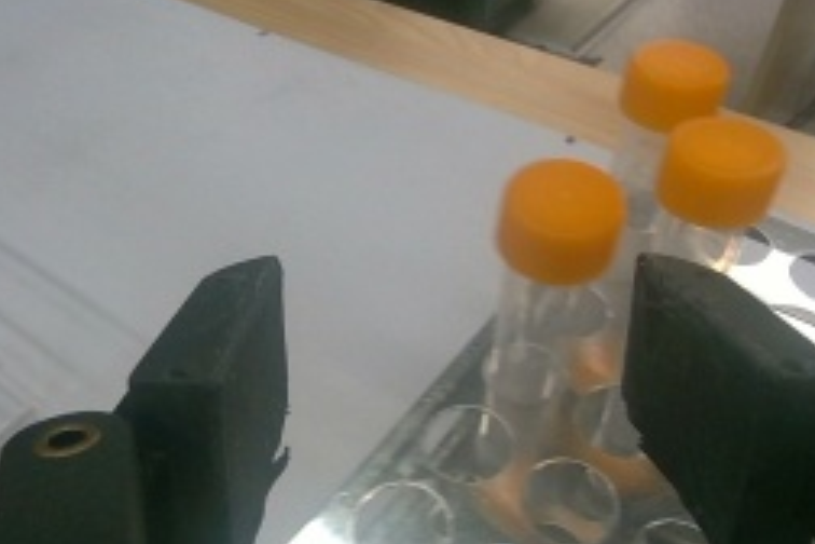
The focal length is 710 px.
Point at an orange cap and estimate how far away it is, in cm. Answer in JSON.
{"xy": [561, 218], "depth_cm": 11.5}
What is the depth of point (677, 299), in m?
0.09
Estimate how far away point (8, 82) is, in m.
0.39
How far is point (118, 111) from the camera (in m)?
0.36
